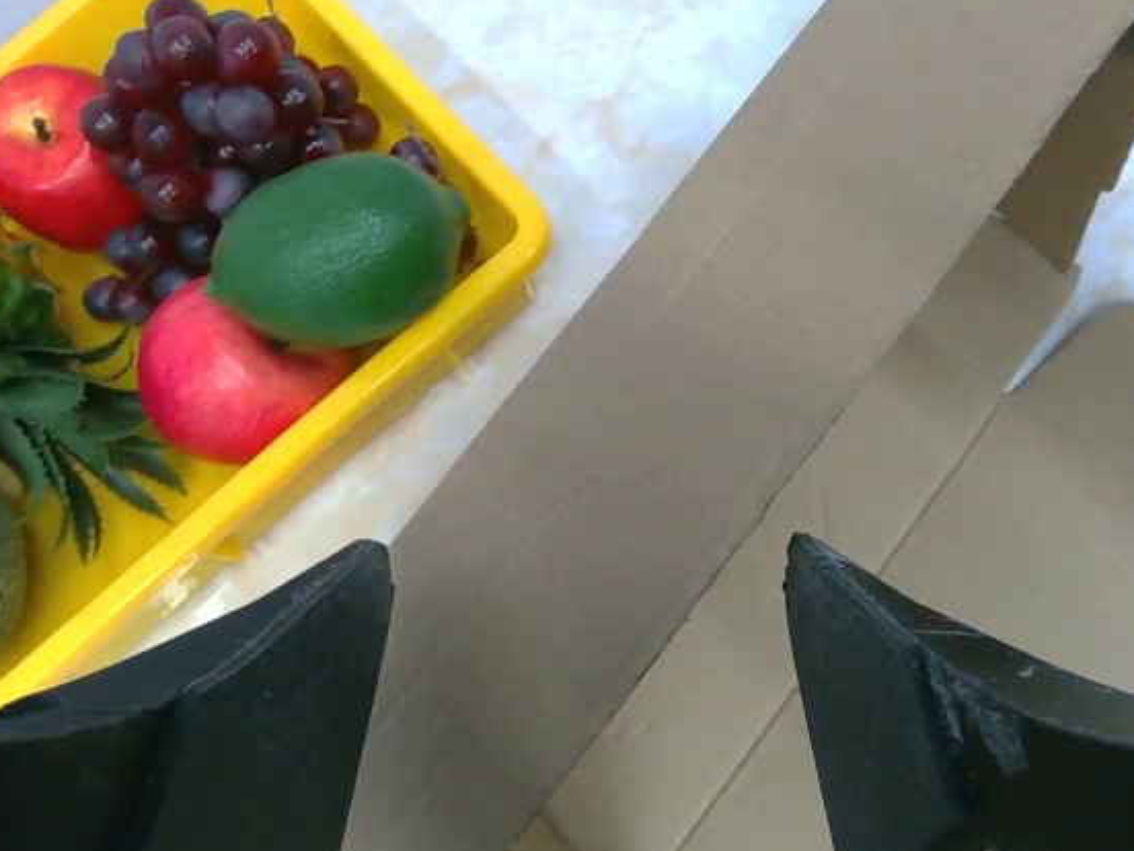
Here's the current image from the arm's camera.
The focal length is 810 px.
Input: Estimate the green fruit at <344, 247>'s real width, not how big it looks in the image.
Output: 7.6 cm
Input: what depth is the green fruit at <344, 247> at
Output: 25.8 cm
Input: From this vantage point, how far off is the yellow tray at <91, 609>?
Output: 29.0 cm
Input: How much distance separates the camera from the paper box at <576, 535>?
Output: 15.2 cm
